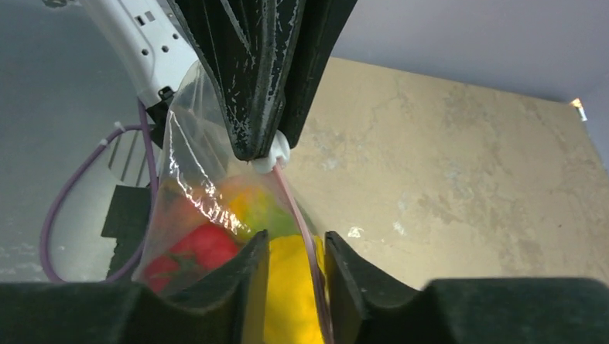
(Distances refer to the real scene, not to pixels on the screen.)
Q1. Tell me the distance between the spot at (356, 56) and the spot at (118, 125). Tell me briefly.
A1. Roughly 44.0 cm in a straight line.

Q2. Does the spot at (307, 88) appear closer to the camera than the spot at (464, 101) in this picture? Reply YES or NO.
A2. YES.

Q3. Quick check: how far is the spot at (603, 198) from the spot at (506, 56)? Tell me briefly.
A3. ~31.4 cm

